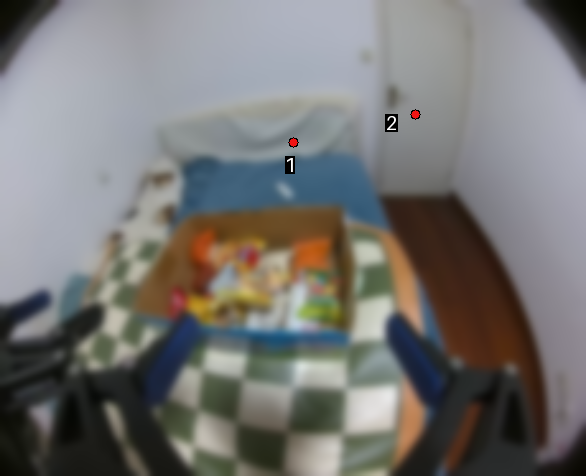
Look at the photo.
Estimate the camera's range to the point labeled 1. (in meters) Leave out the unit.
1.53
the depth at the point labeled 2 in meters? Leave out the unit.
1.36
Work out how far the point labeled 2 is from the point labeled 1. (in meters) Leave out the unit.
1.02
